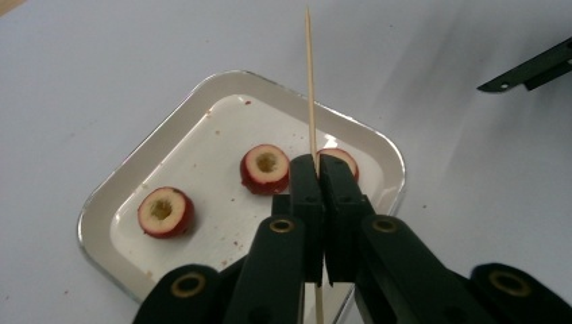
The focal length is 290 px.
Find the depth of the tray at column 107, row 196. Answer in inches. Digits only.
7
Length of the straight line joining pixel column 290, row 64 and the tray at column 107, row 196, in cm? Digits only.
16
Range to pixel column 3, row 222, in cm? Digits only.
18
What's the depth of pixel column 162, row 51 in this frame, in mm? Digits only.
249
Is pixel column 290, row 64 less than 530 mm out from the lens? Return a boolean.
True
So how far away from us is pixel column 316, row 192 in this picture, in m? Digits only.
0.08
